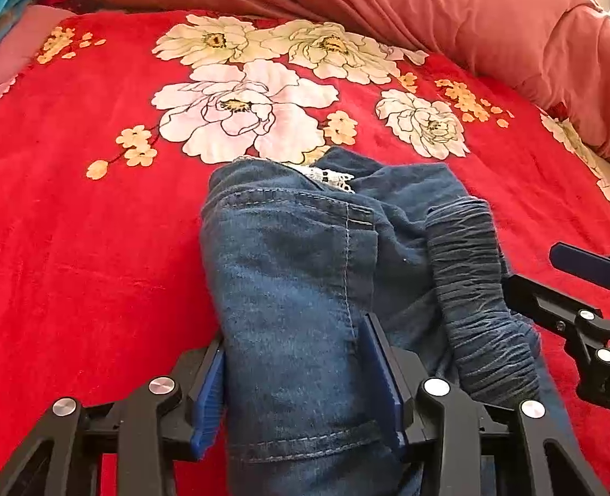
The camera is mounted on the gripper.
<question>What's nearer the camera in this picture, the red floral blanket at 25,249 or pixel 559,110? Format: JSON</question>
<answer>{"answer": "red floral blanket at 25,249"}</answer>
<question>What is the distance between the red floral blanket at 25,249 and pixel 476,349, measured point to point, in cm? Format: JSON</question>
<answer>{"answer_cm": 24.2}</answer>
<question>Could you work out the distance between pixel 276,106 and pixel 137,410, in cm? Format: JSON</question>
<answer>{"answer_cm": 26.1}</answer>
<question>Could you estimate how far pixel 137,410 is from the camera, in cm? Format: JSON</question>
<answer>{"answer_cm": 6.4}</answer>
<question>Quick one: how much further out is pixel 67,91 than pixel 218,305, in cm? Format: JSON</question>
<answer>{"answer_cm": 14.0}</answer>
